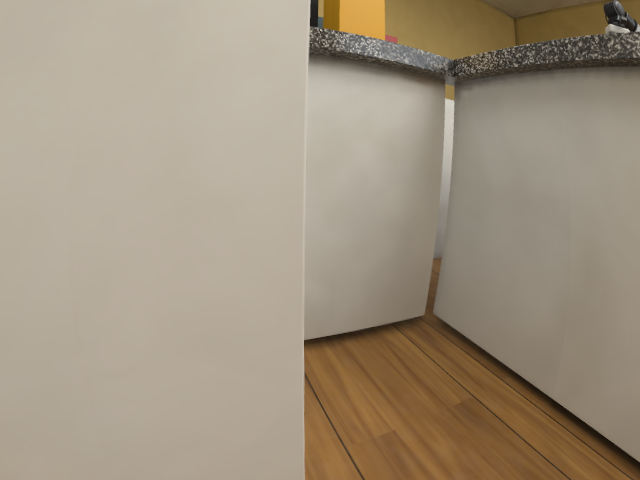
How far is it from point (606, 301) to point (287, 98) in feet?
2.576

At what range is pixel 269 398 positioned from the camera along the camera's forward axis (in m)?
0.196

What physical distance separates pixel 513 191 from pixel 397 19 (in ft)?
8.705

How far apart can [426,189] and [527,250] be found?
38.0 cm

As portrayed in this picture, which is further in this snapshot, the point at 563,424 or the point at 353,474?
the point at 563,424

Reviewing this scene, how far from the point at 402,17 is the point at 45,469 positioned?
3.502 m

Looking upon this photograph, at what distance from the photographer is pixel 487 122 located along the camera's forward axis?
32.26 inches

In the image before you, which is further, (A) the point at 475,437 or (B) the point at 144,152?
(A) the point at 475,437

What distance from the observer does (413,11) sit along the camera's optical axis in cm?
253.5

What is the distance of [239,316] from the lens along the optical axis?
17.3 centimetres

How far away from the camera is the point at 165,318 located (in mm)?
158

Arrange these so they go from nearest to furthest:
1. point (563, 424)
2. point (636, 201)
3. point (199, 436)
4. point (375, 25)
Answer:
point (199, 436) < point (636, 201) < point (563, 424) < point (375, 25)

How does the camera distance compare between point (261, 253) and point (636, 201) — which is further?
point (636, 201)

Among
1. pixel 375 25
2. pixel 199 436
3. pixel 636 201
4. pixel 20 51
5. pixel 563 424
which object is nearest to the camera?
pixel 20 51

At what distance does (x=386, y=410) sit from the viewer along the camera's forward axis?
27.98 inches

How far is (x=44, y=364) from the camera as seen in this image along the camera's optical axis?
13.5 cm

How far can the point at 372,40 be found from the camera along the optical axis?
29.17 inches

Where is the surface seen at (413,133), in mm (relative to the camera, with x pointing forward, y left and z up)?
(914, -286, 326)

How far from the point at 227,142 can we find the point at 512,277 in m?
0.886

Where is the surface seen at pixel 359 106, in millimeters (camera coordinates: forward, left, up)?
(833, -110, 372)

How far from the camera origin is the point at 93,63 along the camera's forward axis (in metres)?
0.110

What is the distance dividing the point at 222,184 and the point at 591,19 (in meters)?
4.283

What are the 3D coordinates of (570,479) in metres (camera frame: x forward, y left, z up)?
(0.401, -0.548, -0.524)
